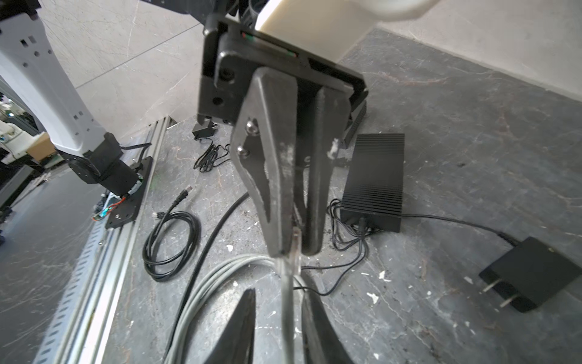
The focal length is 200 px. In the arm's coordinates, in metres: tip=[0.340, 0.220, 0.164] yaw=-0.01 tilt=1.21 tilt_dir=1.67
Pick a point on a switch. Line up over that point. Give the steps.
Switch: at (374, 179)
Spot straight below the gripper: (319, 341)
Offset right in the image ≈ 0.097 m
Offset up in the image ≈ 0.152 m
Image right, in the arm's axes = (cos(yaw), sin(yaw)) = (cos(-0.01), sin(-0.01)) = (1.000, -0.010)
Image up, in the arm's axes = (-sin(yaw), cos(yaw)) = (0.010, 1.000)
Move = offset right × image right + offset up × image up = 0.097 × (1.000, -0.010) + 0.152 × (0.010, 1.000) = (0.099, 0.151) m
Target = tip + move = (0.340, 0.220) + (0.099, 0.151) = (0.439, 0.371) m
Length of the move = √(0.099² + 0.151²) = 0.181 m
Already lined up (within 0.02 m)? 0.181 ≥ 0.02, so no
